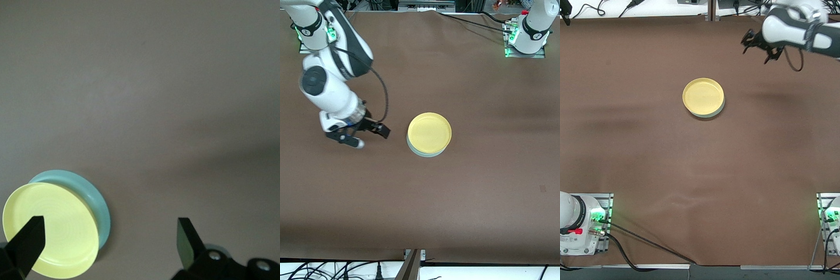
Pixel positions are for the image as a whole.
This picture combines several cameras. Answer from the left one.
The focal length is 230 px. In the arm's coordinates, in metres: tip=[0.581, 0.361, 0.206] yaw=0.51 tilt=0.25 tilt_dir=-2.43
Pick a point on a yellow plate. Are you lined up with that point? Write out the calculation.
Yellow plate: at (51, 236)
Where the gripper would land: (151, 157)
Gap right in the image ≈ -0.184 m
Gap up in the image ≈ -0.157 m
Image right, in the arm's axes = (cos(yaw), sin(yaw)) = (cos(0.51), sin(0.51)) = (0.873, 0.488)
Image up, in the arm's axes = (-sin(yaw), cos(yaw)) = (-0.488, 0.873)
Move = gap right · image right + gap up · image up = -0.184 · (0.873, 0.488) + (-0.157) · (-0.488, 0.873) = (-0.084, -0.227) m
New position = tip + move = (0.581, 0.361) + (-0.084, -0.227) = (0.497, 0.134) m
Distance to move = √((-0.084)² + (-0.227)²) = 0.242 m
Lined up (within 0.02 m)? 0.242 ≥ 0.02, so no
